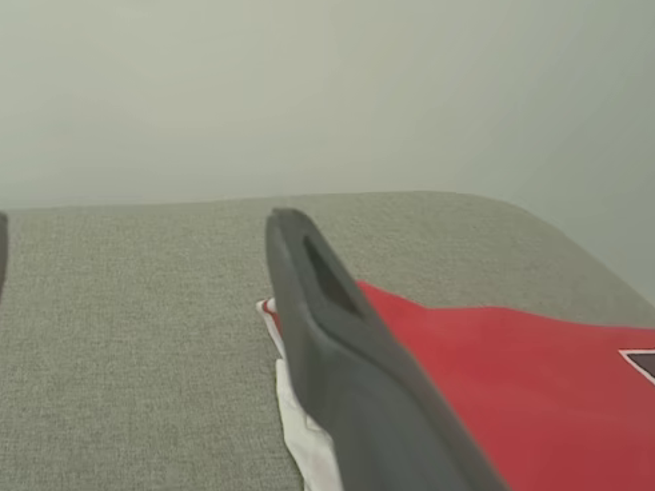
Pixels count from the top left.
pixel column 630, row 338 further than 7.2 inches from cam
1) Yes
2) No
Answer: 1) Yes
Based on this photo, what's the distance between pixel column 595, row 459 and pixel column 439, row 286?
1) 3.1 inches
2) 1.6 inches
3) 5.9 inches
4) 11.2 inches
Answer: 3) 5.9 inches
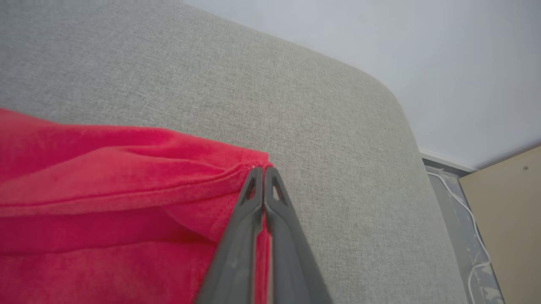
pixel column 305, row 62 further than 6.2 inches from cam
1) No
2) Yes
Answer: 2) Yes
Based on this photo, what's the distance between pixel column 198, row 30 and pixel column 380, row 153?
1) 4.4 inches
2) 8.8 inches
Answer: 2) 8.8 inches
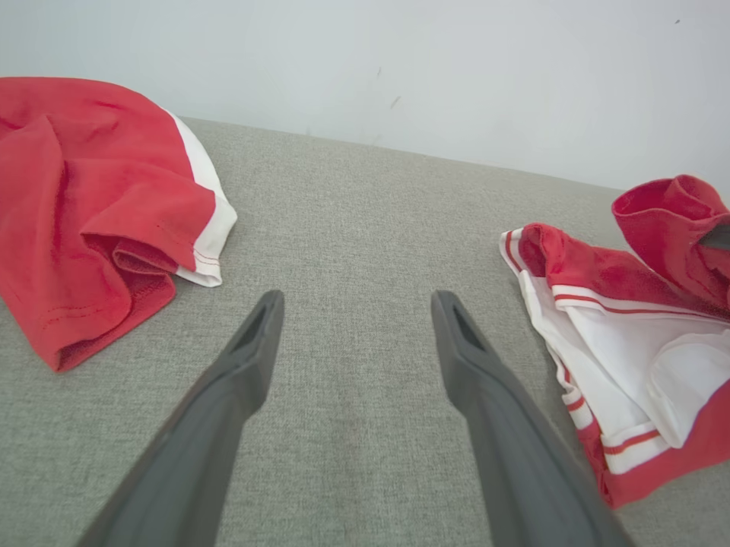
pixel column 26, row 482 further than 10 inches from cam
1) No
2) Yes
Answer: 1) No
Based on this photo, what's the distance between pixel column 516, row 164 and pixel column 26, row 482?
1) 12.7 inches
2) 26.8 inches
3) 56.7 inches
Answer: 2) 26.8 inches
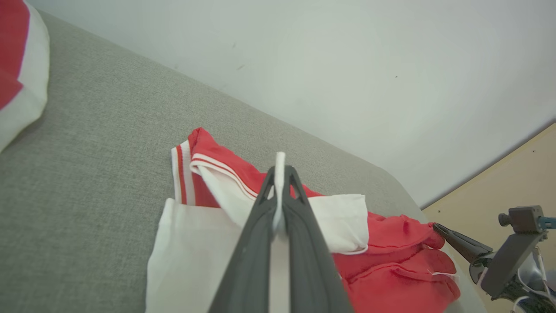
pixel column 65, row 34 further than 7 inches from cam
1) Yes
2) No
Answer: 1) Yes
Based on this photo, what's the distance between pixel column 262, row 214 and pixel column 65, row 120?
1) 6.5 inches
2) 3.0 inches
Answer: 1) 6.5 inches
